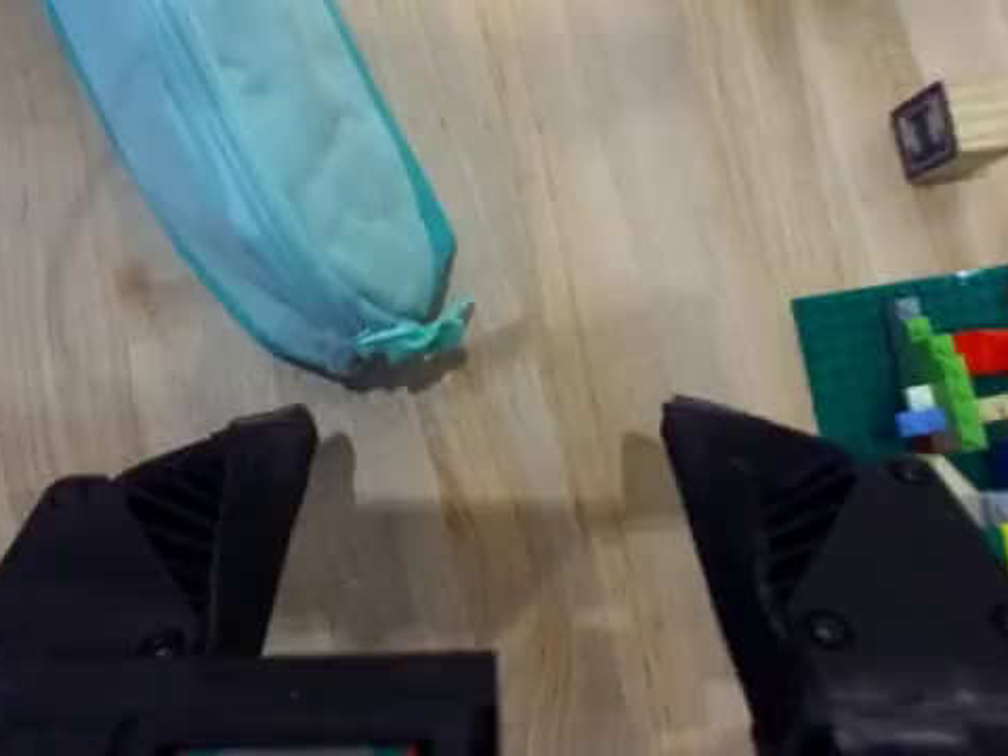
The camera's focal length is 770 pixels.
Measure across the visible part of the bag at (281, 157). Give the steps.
Physical size ≈ 7.6 cm
Opposite edges: (159, 221), (383, 104)
Size in pixels = sqrt((383 - 159)^2 + (221 - 104)^2) = 253 px
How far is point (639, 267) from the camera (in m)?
0.285
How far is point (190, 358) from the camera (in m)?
0.263
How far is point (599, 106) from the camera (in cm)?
29.1
